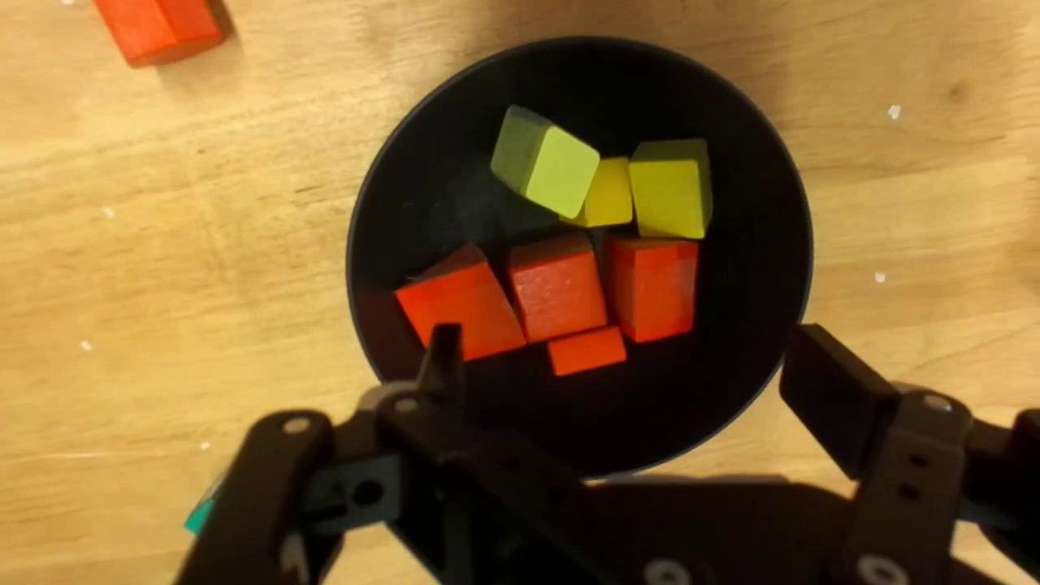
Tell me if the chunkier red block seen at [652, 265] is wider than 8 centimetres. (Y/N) N
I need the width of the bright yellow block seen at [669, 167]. 3.1 centimetres
